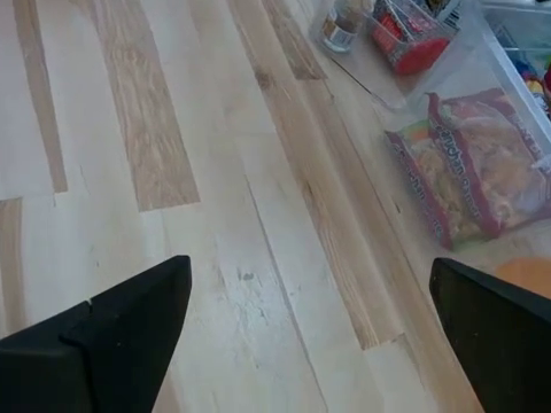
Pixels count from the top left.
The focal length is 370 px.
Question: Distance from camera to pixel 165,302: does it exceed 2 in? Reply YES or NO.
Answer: YES

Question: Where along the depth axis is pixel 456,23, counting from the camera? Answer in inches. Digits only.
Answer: 17.4

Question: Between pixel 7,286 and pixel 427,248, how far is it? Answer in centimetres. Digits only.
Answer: 33.5

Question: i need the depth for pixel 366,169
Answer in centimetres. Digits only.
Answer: 36.8

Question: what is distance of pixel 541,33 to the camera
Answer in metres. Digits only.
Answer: 0.326

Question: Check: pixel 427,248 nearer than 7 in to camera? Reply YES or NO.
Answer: NO

